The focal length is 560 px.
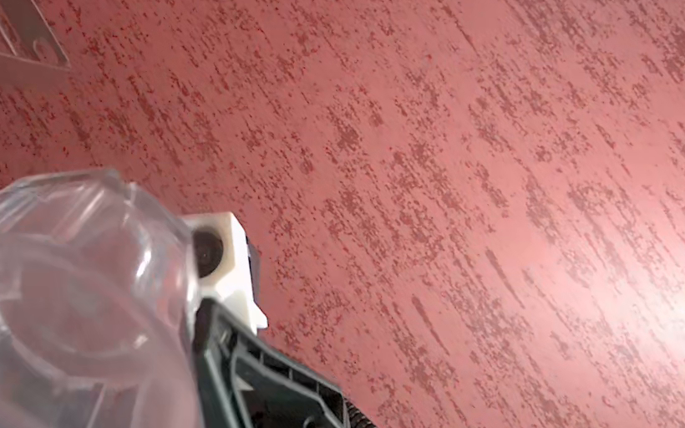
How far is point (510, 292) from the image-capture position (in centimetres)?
66.5

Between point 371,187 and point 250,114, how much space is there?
0.15 meters

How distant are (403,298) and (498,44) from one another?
0.27m

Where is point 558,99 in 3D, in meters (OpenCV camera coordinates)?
(0.210, -0.114, 0.665)

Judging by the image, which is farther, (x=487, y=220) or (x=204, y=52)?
(x=487, y=220)

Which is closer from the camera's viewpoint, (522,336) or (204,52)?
(204,52)

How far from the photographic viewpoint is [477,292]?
661 millimetres

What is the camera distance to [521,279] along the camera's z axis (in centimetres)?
66.6

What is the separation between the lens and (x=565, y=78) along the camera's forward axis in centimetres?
66.5

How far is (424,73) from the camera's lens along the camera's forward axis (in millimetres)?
646

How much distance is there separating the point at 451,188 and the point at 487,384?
19.0cm

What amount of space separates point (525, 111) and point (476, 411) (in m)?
0.29

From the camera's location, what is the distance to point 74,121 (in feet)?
1.97

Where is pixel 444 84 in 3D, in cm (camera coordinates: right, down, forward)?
(10.0, -13.2, 64.9)

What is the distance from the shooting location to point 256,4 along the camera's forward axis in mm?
621

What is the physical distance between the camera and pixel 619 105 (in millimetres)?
673

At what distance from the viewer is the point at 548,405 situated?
67.4cm

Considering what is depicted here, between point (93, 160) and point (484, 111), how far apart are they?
0.43 meters

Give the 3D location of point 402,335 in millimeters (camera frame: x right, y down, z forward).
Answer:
(53, 117, 654)

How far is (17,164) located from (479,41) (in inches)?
21.03
